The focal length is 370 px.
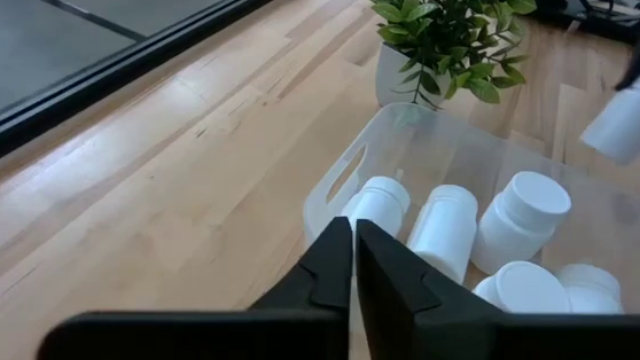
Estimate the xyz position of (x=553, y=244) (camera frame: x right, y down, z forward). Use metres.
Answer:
(0.187, 0.052, 0.294)

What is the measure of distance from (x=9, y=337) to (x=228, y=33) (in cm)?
37.9

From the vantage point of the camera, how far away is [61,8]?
7.331 feet

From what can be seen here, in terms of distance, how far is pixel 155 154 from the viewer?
0.318 m

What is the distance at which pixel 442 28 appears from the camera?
1.026 feet

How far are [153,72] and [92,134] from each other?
0.105m

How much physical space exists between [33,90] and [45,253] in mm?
1922

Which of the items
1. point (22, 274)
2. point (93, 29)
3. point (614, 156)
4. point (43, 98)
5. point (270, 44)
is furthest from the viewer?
point (93, 29)

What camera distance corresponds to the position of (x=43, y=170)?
0.969 feet

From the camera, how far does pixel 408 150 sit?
0.336 metres

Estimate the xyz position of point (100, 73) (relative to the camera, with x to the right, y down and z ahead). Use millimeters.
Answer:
(-214, -103, 359)

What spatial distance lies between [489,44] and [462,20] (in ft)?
0.103

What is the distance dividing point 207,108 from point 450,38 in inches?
9.22

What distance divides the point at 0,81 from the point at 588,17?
7.409 feet

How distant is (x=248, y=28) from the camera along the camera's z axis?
480mm

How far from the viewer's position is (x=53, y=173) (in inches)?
11.60

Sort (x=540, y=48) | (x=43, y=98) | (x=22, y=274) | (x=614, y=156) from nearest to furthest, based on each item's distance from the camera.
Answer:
(x=22, y=274), (x=614, y=156), (x=43, y=98), (x=540, y=48)

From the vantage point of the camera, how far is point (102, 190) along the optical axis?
0.945 feet

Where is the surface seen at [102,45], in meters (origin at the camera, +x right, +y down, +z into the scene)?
(-1.187, -0.738, 2.010)

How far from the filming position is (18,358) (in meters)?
0.208

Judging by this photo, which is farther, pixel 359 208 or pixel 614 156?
pixel 614 156

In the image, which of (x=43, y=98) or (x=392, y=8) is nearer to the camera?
(x=392, y=8)

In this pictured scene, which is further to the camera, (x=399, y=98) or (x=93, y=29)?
(x=93, y=29)
